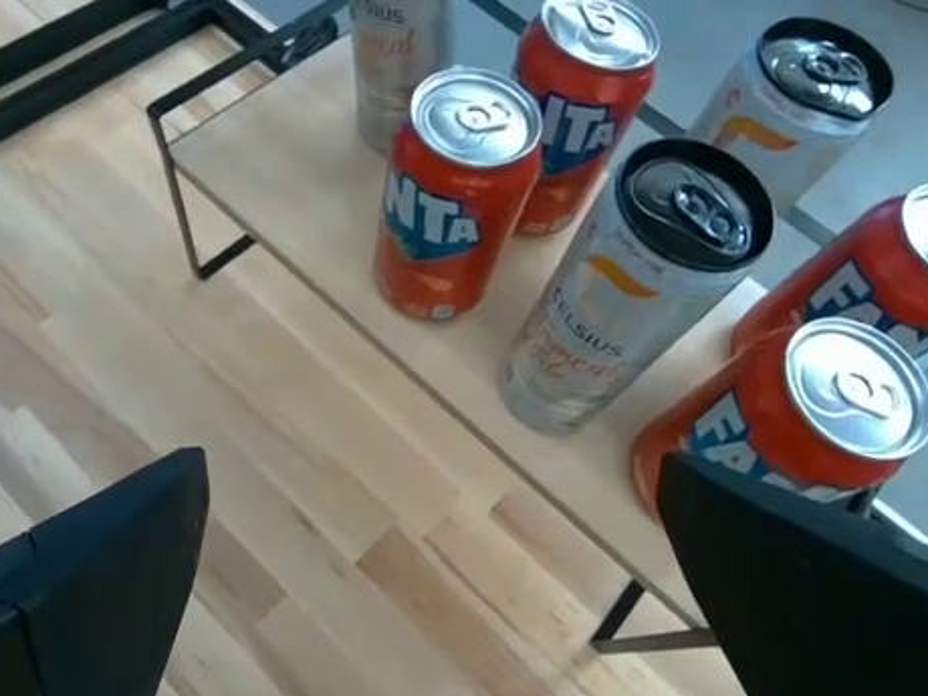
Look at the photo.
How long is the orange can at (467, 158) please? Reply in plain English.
About 125 mm.
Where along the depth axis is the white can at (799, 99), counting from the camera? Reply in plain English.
I'd say 243 mm.
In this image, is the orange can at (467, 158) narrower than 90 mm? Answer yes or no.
yes
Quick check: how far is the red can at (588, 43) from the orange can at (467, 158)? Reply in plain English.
Roughly 92 mm.
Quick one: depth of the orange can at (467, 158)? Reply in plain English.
Approximately 258 mm.
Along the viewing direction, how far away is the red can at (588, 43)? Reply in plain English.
Its depth is about 291 mm.
